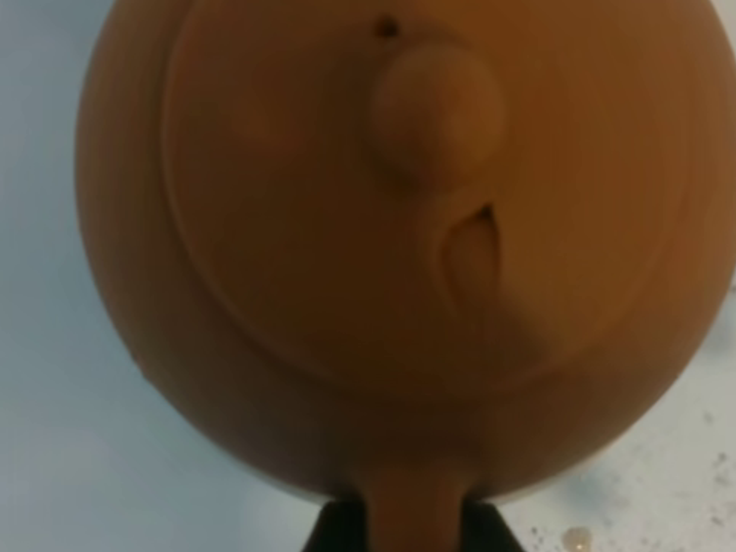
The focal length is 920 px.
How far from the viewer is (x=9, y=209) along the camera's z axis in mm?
181

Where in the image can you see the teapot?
(413,197)

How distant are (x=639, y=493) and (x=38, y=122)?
0.134 m

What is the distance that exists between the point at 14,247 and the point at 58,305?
0.046ft

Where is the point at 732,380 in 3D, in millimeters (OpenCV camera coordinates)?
(68, 19, 172)

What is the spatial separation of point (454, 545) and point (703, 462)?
96mm

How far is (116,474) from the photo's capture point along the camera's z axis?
18.2cm

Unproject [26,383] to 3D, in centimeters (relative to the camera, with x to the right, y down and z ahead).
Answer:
(-6.6, 2.1, 18.2)

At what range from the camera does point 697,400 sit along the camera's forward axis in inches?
6.80

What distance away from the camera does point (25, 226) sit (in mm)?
181

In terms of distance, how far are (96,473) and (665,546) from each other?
11.0 centimetres

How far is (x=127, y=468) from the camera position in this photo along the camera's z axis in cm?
18.2

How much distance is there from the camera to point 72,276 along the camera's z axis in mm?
180

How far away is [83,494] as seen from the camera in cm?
18.2

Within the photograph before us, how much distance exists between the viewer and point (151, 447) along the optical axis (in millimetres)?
181
